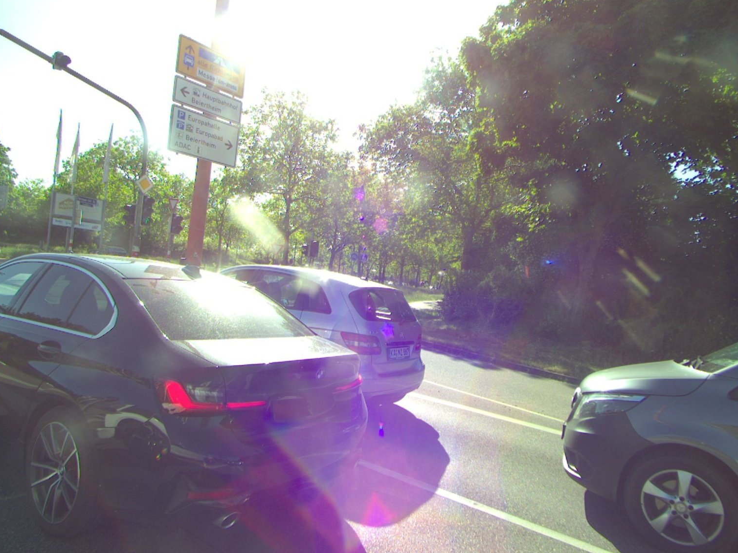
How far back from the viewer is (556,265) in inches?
667

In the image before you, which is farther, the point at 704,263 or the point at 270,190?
the point at 270,190

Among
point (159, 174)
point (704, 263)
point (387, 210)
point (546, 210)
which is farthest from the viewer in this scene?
point (159, 174)

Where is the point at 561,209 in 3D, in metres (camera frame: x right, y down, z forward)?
(5.70, -1.91, 14.32)

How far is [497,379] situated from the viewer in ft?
31.7

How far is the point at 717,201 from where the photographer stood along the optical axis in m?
11.2

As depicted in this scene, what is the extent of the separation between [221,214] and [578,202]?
48.6 m

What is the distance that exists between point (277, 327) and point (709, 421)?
2.97 meters

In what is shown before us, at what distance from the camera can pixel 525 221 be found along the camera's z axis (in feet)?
48.5

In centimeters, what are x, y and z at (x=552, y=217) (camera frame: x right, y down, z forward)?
(503, -155, 1327)

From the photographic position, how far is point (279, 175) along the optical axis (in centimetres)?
3777

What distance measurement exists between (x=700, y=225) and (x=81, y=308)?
1655 centimetres

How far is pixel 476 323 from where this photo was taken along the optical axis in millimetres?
16568

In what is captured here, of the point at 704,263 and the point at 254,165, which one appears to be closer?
the point at 704,263

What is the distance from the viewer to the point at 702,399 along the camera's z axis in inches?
130

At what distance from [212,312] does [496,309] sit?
534 inches

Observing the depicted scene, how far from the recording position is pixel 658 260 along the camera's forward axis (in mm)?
15918

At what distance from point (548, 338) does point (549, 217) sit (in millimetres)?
3459

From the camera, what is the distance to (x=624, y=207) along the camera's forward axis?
37.6 feet

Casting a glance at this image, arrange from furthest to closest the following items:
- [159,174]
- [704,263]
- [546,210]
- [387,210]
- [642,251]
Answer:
[159,174]
[387,210]
[642,251]
[704,263]
[546,210]

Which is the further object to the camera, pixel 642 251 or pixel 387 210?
pixel 387 210

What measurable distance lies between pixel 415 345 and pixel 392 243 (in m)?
24.7

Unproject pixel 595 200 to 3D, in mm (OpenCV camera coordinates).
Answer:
(5440, -1750, 11642)
